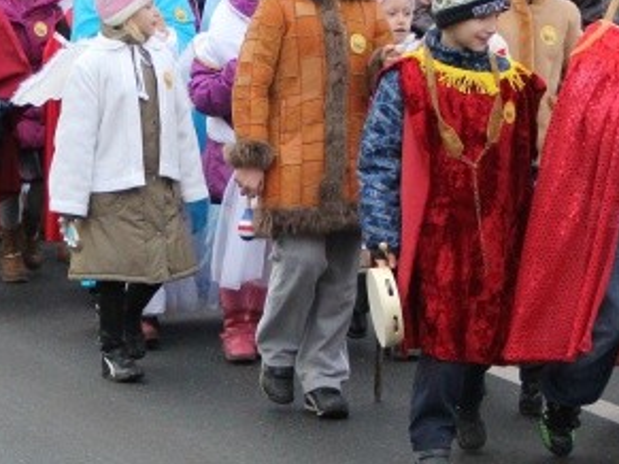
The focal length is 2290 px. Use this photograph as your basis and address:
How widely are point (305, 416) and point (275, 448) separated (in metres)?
0.52

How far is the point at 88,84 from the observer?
9161 millimetres

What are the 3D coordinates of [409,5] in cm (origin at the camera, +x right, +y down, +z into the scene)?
(38, -87, 877)

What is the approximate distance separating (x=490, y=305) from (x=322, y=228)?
125cm

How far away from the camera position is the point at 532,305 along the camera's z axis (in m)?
7.19

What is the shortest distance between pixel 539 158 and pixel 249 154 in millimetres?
1225

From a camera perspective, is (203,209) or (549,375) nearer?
(549,375)

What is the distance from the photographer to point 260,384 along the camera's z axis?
893 cm

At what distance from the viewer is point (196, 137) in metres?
9.62

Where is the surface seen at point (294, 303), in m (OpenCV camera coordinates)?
(-0.05, 0.26, 8.52)

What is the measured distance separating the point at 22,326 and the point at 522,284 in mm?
3715

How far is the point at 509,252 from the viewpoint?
7350 mm

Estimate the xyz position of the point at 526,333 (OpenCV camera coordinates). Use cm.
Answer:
(68, 32, 720)

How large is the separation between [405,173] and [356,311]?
2.81 m

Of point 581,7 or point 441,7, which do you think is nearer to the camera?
point 441,7

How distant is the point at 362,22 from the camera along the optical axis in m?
8.54

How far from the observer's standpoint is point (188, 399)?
29.1 feet

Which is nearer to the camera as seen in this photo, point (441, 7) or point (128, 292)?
point (441, 7)

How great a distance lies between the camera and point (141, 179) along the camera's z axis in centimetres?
912

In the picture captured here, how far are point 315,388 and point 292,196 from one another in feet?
2.35

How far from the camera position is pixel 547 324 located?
7183mm
